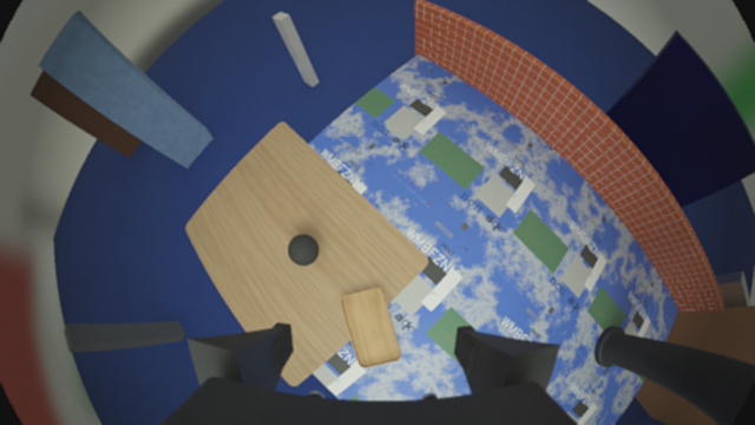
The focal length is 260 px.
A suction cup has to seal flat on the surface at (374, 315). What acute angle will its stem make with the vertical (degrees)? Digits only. 0
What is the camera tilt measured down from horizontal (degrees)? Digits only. 74
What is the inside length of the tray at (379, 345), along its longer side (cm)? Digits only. 13
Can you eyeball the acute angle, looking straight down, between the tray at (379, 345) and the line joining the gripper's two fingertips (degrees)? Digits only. 73
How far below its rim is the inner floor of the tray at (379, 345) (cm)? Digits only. 1
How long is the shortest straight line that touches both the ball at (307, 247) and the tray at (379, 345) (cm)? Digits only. 8
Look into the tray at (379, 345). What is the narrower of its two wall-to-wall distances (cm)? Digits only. 7
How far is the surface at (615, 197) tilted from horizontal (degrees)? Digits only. 90
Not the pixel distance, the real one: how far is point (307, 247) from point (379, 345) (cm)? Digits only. 21
